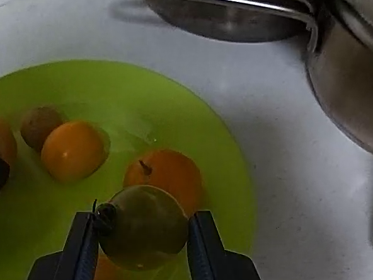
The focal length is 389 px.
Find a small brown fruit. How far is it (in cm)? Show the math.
Position in the image: (41, 126)
Endpoints: (25, 143), (53, 106)
Size in pixels = √((53 - 25)² + (143 - 106)²) = 46 px
Real size ≈ 2.9 cm
Depth = focal length × real size / size in pixels = 389 × 2.9 / 46 = 24.5 cm
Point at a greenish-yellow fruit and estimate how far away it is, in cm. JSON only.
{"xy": [143, 233], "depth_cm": 11.1}
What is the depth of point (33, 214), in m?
0.215
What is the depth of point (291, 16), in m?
0.233
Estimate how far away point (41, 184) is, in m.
0.228
